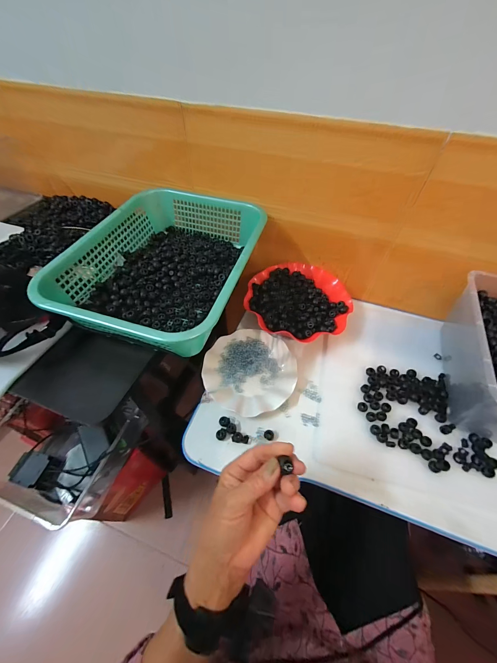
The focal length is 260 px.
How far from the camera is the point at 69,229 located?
24.36 inches

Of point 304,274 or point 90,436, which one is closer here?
point 304,274

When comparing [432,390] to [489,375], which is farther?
[432,390]

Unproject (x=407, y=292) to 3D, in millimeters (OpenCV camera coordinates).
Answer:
(381, -94, 619)

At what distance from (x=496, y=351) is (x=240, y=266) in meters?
0.49

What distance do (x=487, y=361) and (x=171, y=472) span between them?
3.404ft

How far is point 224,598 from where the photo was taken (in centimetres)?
25.5

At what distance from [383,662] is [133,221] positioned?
85.4cm

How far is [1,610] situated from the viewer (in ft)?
3.27

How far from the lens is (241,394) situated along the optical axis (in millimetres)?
496

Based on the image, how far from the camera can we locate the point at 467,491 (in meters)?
0.41

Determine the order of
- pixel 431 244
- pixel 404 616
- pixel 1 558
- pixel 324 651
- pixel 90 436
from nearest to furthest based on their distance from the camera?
pixel 324 651 < pixel 404 616 < pixel 431 244 < pixel 90 436 < pixel 1 558

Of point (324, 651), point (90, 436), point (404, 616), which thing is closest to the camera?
point (324, 651)

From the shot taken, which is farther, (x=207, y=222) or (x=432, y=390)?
(x=207, y=222)

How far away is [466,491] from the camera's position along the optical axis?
0.41m

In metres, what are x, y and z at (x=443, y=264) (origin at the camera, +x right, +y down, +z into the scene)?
(0.420, -0.145, 0.557)

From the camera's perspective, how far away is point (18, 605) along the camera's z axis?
102.8 centimetres

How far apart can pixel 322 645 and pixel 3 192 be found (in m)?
1.40

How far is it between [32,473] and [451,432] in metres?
0.94

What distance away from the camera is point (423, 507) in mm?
401

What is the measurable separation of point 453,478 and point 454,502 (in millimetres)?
35

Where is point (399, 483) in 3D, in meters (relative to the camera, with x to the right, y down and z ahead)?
(0.243, 0.244, 0.416)

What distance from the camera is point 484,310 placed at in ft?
1.63
